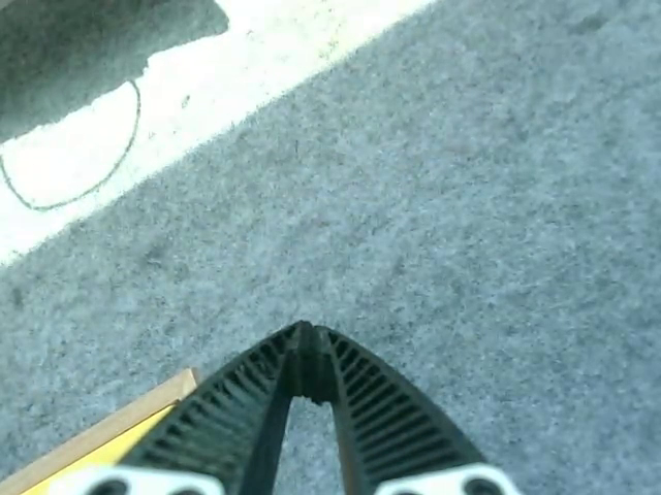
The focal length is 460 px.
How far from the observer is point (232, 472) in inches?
3.12

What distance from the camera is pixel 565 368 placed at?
157 mm

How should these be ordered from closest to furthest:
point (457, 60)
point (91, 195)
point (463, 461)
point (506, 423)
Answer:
point (463, 461), point (506, 423), point (457, 60), point (91, 195)

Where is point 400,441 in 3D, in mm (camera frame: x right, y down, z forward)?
(11, 36, 87)

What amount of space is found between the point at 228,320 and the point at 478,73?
0.151 metres

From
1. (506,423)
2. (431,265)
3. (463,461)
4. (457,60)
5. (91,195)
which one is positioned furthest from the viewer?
(91,195)

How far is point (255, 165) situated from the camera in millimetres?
221

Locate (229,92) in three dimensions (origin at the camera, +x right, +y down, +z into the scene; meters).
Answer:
(-0.058, -0.080, 0.240)

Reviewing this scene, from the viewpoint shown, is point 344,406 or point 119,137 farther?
point 119,137

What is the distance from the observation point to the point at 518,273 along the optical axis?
170 mm

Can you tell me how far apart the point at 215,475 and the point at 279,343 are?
44 millimetres

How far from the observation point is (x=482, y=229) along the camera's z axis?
17.9 cm

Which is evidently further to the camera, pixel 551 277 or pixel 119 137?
pixel 119 137

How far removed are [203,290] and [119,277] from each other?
0.158 feet

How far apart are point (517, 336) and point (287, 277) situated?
3.66 inches

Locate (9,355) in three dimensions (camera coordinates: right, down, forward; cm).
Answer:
(-16.5, 5.3, 23.0)

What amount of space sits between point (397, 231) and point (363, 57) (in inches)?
3.57

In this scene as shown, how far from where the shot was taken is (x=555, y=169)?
0.584ft

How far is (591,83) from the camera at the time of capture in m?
0.184

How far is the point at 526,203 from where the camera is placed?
177 mm

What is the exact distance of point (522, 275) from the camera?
170 mm

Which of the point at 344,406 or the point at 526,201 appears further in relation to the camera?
the point at 526,201

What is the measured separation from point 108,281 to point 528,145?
19.9cm
